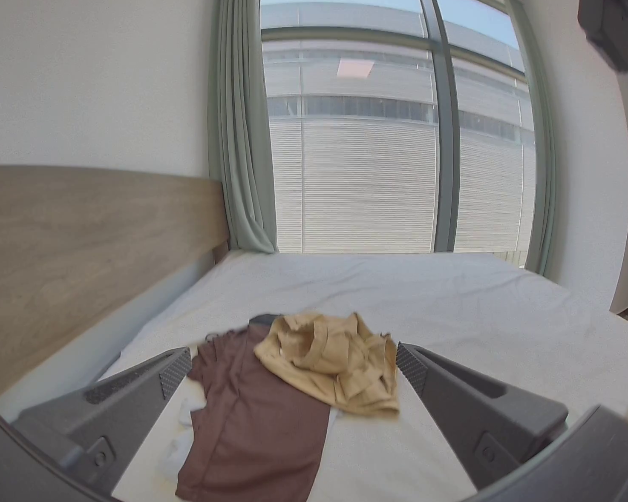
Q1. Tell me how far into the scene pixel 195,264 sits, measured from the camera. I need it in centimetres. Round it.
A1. 97

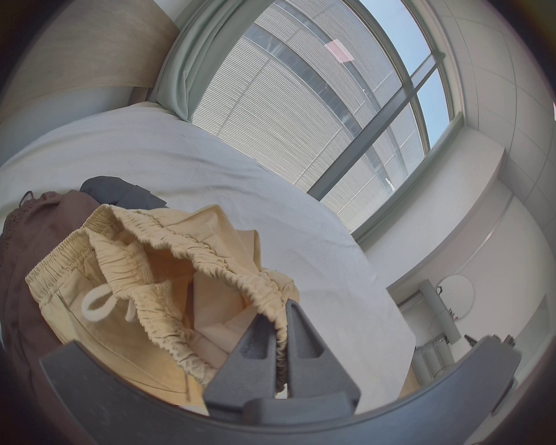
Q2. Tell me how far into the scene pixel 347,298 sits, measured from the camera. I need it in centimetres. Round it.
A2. 48

